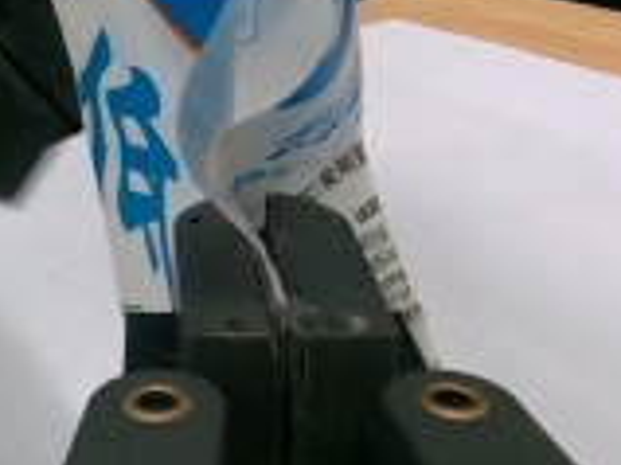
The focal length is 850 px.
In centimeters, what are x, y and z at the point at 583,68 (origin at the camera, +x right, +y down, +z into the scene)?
(12.4, -7.6, 41.5)

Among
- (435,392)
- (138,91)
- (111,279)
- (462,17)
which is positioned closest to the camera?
(435,392)

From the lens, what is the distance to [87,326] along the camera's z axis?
1.087 ft

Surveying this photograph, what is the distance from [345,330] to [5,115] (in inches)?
4.53

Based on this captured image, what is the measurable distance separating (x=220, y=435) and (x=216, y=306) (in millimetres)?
19

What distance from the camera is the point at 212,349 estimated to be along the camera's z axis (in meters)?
0.081

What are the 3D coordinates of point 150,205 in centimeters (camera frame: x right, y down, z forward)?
(-2.4, -0.4, 12.5)

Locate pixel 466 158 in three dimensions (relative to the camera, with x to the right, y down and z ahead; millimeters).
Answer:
(65, -32, 376)

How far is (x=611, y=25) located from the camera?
474mm

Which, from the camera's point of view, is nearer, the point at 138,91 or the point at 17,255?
the point at 138,91

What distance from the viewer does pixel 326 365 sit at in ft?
0.263

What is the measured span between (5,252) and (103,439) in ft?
1.107

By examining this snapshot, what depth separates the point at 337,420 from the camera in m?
0.081

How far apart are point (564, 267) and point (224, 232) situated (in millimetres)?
233

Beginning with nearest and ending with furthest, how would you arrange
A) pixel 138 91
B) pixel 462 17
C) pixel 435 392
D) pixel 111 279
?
pixel 435 392
pixel 138 91
pixel 111 279
pixel 462 17

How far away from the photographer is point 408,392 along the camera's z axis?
7.7 cm

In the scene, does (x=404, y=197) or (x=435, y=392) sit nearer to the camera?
(x=435, y=392)

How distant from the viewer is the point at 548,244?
0.325 metres

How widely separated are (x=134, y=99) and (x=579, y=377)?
205mm

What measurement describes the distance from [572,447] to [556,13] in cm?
30.9

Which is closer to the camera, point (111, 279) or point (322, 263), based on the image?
point (322, 263)

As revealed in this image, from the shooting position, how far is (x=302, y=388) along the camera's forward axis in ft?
0.265

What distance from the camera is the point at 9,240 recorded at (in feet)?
1.269
